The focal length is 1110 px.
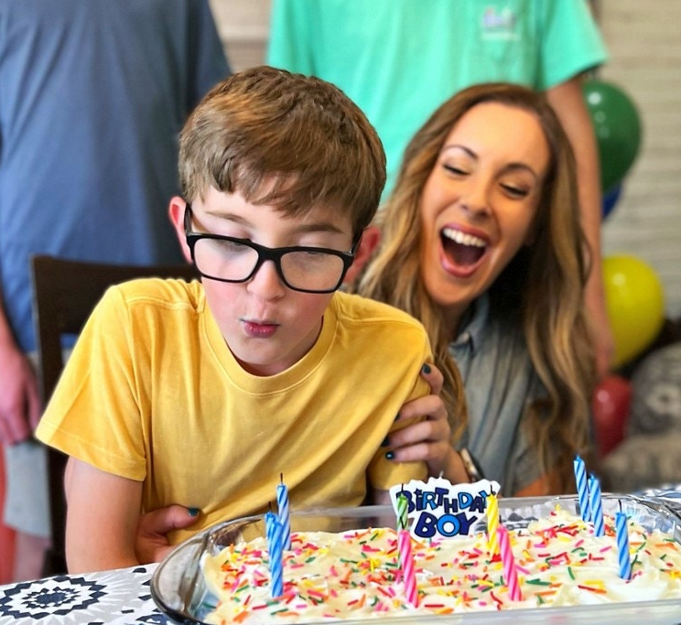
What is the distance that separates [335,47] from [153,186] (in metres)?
0.44

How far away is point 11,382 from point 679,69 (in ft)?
11.8

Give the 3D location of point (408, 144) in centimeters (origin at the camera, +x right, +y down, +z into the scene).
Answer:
(10, -24, 158)

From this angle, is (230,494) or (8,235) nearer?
(230,494)

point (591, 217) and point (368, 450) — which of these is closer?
point (368, 450)

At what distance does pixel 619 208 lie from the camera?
471 cm

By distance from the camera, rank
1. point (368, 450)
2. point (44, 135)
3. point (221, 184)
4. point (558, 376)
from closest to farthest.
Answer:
point (221, 184), point (368, 450), point (558, 376), point (44, 135)

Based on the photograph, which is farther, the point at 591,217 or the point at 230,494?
the point at 591,217

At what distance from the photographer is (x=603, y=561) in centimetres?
87

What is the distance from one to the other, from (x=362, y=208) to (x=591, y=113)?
2.64 metres

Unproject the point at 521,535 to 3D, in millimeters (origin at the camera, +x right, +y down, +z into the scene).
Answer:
(152, 187, 941)

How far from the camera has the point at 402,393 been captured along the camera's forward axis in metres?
1.20

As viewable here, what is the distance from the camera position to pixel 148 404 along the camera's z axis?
114 centimetres

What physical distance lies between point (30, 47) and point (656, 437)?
228 centimetres

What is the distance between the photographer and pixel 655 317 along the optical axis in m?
3.94

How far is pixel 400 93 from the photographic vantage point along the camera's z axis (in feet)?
6.59

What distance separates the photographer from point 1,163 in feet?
6.92

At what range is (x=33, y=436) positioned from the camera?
2.09 meters

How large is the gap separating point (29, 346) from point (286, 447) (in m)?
1.11

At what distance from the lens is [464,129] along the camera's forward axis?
1.51m

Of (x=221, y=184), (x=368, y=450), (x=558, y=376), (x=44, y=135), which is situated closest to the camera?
(x=221, y=184)

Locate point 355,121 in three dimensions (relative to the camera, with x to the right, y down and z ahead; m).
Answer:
(0.01, -0.18, 1.05)

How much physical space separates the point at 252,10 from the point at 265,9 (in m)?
0.05
